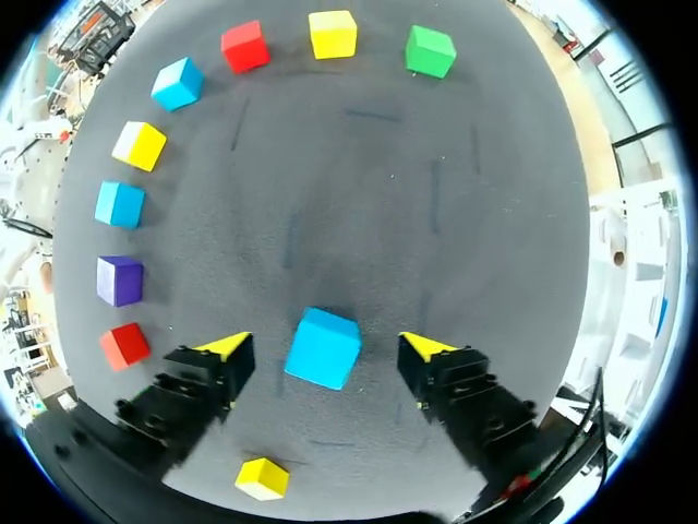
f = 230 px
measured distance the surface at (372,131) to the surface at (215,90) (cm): 12.9
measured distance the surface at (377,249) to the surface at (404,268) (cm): 1.9
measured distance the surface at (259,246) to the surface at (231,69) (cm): 15.2
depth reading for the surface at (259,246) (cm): 12.9
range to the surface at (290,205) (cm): 12.9
